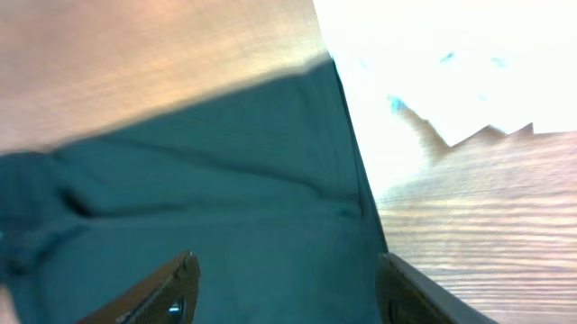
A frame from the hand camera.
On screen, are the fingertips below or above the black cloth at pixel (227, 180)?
below
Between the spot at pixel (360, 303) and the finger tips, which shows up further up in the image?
the finger tips
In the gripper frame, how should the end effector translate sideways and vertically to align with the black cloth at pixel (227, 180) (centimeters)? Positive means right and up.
-7.7, -10.8
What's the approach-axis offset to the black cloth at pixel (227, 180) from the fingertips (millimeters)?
260
